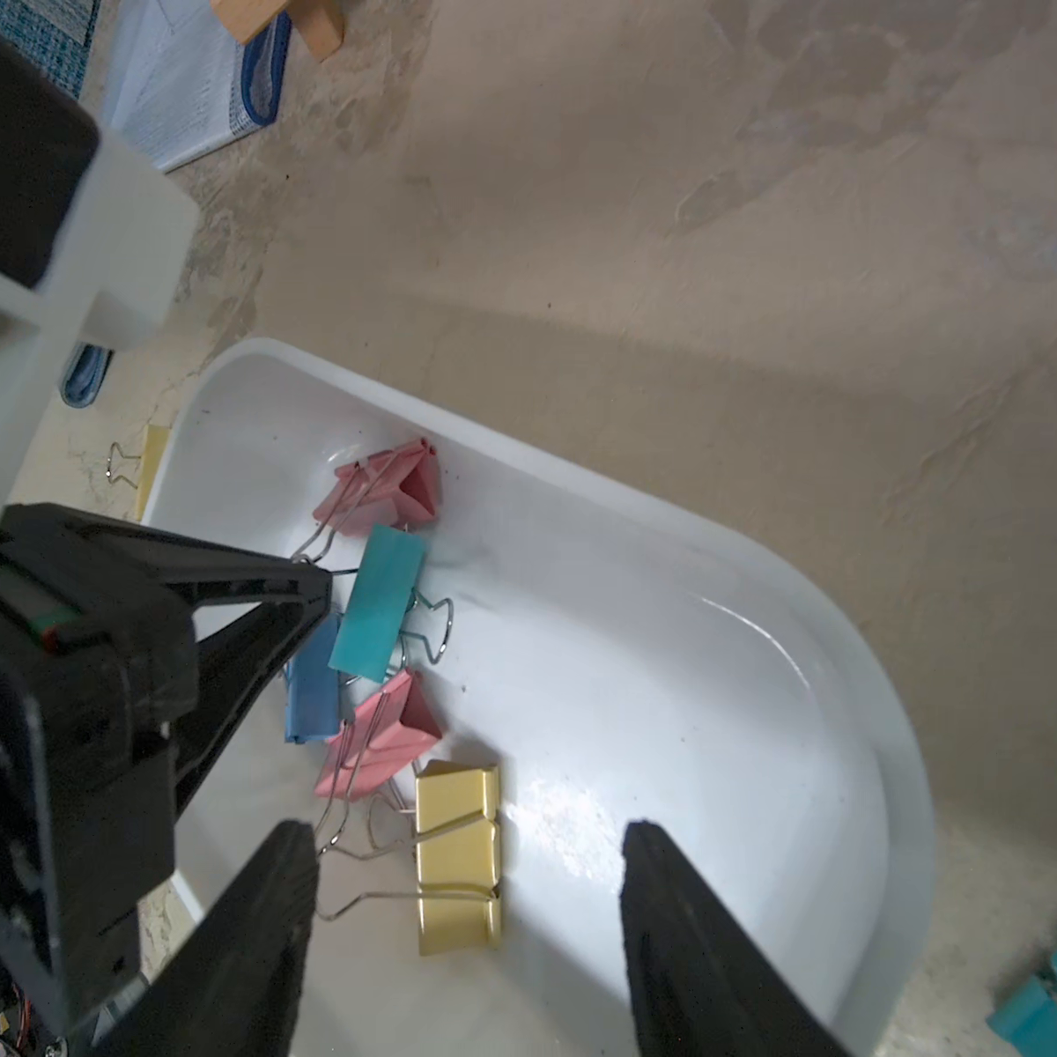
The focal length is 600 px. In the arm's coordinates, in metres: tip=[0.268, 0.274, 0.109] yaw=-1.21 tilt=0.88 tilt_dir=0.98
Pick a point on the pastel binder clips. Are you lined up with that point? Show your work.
Pastel binder clips: pixel (379, 654)
Spot straight below the gripper: (659, 773)
Gap right in the picture ≈ -0.093 m
Gap up in the picture ≈ 0.031 m
Picture right, in the arm's axes = (cos(yaw), sin(yaw)) = (cos(-1.21), sin(-1.21)) = (0.353, -0.936)
Picture up, in the arm's axes = (-sin(yaw), cos(yaw)) = (0.936, 0.353)
Move = gap right * picture right + gap up * picture up = -0.093 * (0.353, -0.936) + 0.031 * (0.936, 0.353) = (-0.004, 0.098) m
Goal = tip + move = (0.268, 0.274) + (-0.004, 0.098) = (0.264, 0.372) m
Length of the move = sqrt((-0.004)^2 + 0.098^2) = 0.098 m
Lined up (within 0.02 m)? 0.098 >= 0.02, so no
